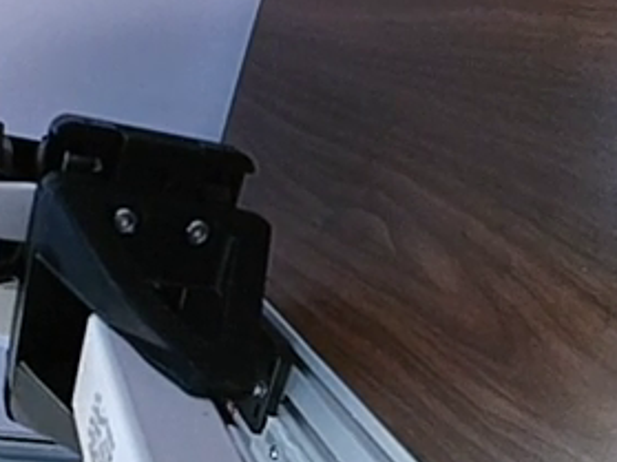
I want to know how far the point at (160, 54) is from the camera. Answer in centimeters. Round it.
68 centimeters
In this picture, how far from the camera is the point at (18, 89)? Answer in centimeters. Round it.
64 centimeters
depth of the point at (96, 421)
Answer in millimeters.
153 millimeters
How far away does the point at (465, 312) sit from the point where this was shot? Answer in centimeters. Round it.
35 centimeters
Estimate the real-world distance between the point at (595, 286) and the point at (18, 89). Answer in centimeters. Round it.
54 centimeters
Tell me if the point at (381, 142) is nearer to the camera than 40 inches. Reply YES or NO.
YES
